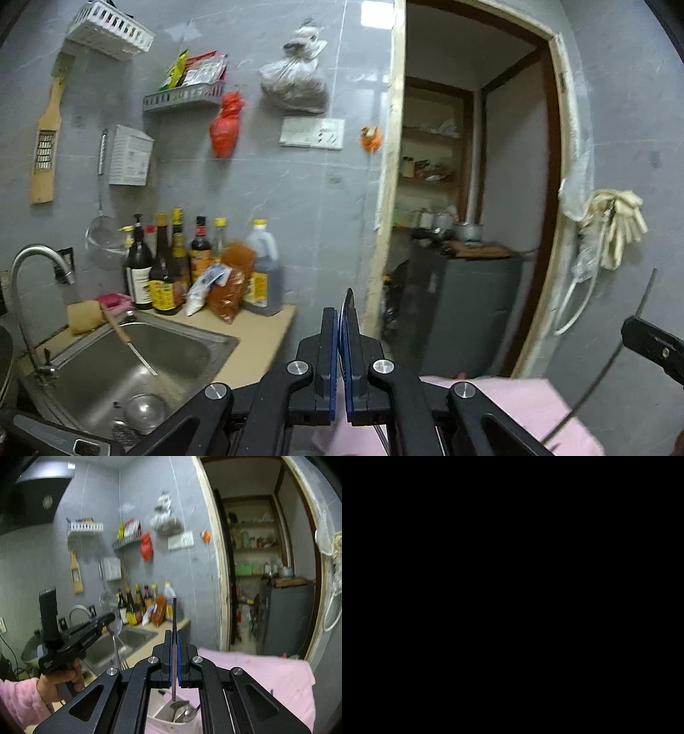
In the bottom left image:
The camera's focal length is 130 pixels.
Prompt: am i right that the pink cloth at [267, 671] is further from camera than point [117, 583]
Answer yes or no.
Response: no

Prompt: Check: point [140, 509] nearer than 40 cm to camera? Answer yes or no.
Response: no

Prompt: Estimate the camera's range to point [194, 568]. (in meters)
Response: Roughly 0.756 m from the viewpoint.

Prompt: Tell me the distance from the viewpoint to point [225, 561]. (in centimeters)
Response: It's about 67.7 cm away.

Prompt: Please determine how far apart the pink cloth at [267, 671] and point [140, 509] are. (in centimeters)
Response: Approximately 119.9 cm.

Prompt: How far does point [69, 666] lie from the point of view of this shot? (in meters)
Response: 0.121 m from the camera.

